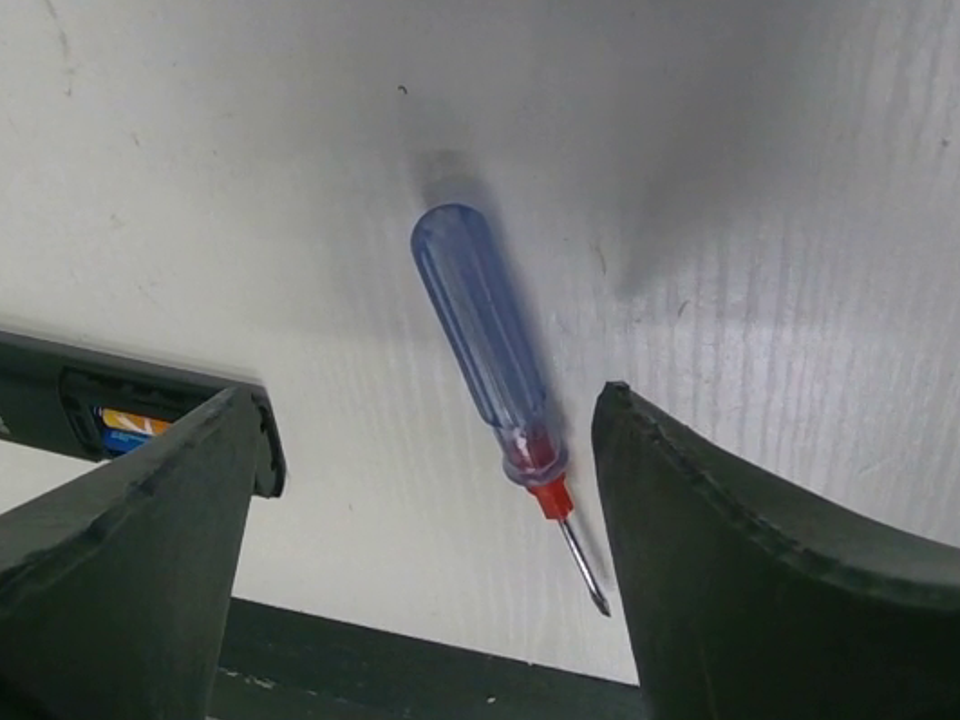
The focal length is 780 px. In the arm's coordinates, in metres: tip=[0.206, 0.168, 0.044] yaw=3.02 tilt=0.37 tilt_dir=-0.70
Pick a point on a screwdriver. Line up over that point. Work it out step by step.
Screwdriver: pixel (460, 263)
Going straight down, the gripper lands at: (452, 337)
Error right in the image ≈ 0.001 m
Error up in the image ≈ 0.018 m
Image right, in the arm's axes = (cos(yaw), sin(yaw)) = (cos(3.02), sin(3.02)) = (-0.993, 0.121)
Image up, in the arm's axes = (-sin(yaw), cos(yaw)) = (-0.121, -0.993)
Move = error right × image right + error up × image up = 0.001 × (-0.993, 0.121) + 0.018 × (-0.121, -0.993) = (-0.003, -0.018) m
Target = tip + move = (0.206, 0.168) + (-0.003, -0.018) = (0.203, 0.150) m
Length of the move = √((-0.003)² + (-0.018)²) = 0.018 m
Lined up already (within 0.02 m)? 0.018 < 0.02, so yes
